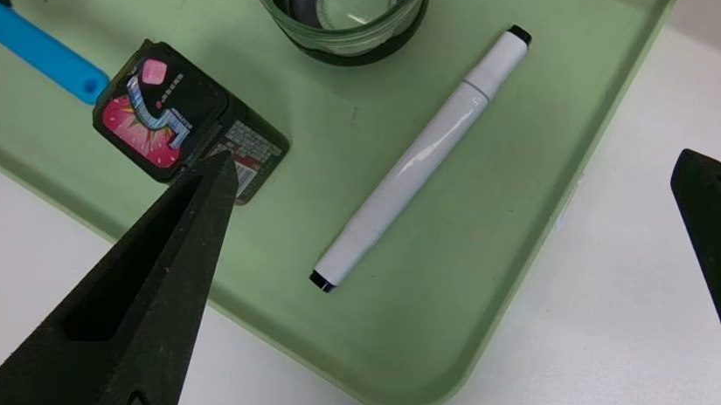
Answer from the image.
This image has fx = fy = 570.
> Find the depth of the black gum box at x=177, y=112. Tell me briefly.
Depth: 21 cm.
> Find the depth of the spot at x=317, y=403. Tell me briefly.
Depth: 27 cm.
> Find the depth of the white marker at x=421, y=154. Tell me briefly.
Depth: 26 cm.
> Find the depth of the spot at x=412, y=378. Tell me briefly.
Depth: 26 cm.
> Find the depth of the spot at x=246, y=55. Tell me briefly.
Depth: 29 cm.
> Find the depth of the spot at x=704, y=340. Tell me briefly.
Depth: 25 cm.
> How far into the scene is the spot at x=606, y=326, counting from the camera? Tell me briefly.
About 25 cm.
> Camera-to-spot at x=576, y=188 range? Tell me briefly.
About 26 cm from the camera.
